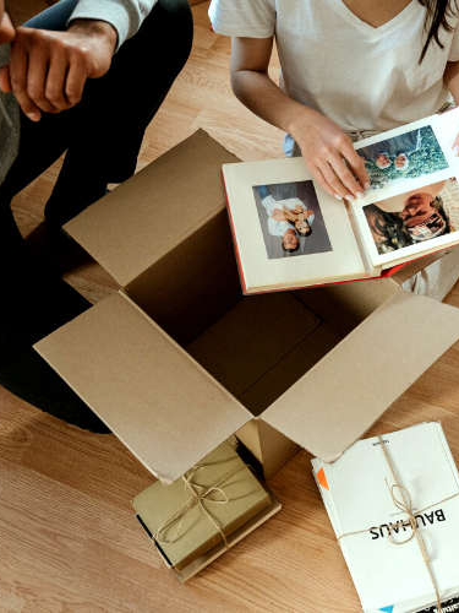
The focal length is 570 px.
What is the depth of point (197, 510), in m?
0.872
